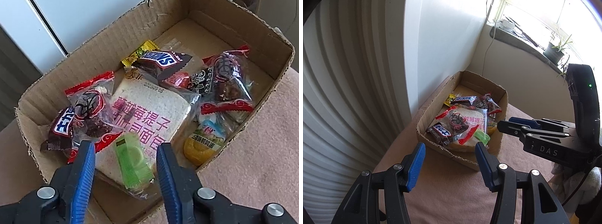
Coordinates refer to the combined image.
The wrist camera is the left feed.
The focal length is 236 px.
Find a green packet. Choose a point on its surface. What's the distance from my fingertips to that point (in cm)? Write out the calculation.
Where the fingertips would meet: pixel (124, 155), depth ≈ 12.9 cm
Green packet: pixel (132, 163), depth ≈ 18.5 cm
Ahead = object depth - fingertip depth = 18.5 - 12.9 = 5.6 cm
Right of the fingertips ≈ 0.7 cm
Down from the fingertips ≈ 2.3 cm
Total distance = √(ahead² + right² + down²) = √(5.6² + 0.7² + 2.3²) = 6.1 cm
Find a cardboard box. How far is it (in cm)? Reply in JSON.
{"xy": [202, 7], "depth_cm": 28.0}
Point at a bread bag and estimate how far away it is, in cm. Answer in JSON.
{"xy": [147, 116], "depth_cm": 21.0}
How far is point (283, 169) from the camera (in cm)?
19.1
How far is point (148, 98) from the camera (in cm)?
22.0
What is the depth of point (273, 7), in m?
0.60
